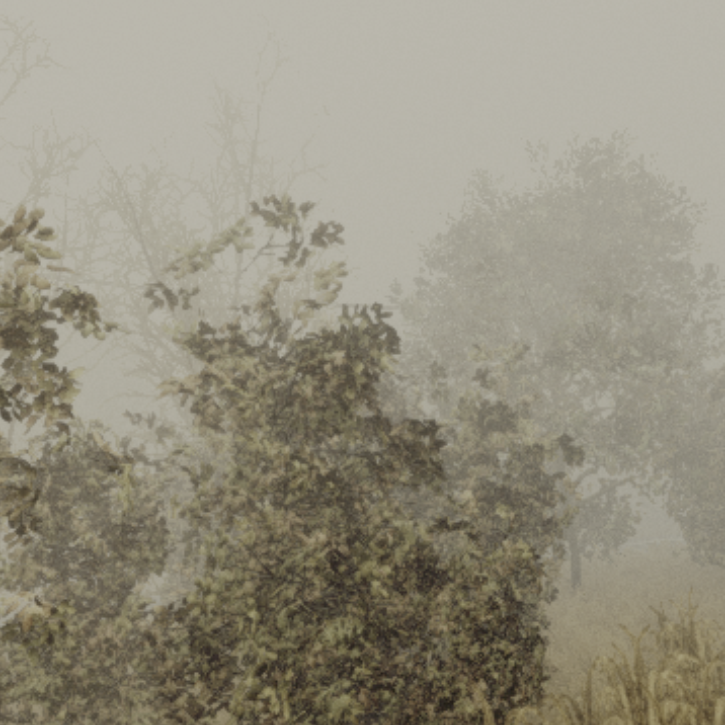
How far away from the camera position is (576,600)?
18.2 metres

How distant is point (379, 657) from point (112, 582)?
12.2 ft

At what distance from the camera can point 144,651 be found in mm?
8721

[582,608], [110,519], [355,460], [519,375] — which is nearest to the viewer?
[355,460]

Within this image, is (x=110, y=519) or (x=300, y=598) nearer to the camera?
(x=300, y=598)

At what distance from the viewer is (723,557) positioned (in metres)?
18.2

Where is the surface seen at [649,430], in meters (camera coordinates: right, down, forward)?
(7.83, 1.83, 16.84)

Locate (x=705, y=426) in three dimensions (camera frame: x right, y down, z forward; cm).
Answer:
(1159, 215, 2054)

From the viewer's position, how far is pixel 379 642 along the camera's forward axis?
27.4ft

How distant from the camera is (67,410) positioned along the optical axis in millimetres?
5526

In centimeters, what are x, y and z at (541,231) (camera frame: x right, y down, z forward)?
(548, -395, 1867)

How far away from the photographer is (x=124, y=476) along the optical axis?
17.6ft

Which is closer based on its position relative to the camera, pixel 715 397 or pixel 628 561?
pixel 715 397

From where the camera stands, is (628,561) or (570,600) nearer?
(570,600)

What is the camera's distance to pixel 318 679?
772 cm

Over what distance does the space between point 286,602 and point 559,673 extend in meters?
6.85

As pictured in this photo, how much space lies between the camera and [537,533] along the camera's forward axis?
36.4 feet

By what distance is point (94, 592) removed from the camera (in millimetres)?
9229

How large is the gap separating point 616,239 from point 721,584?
10632 mm

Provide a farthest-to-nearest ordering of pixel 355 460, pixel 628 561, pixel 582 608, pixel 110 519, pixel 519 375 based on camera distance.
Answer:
pixel 628 561
pixel 519 375
pixel 582 608
pixel 110 519
pixel 355 460

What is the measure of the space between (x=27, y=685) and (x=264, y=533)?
9.17 ft

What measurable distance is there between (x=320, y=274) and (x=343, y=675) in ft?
15.2

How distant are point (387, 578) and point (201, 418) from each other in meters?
2.81
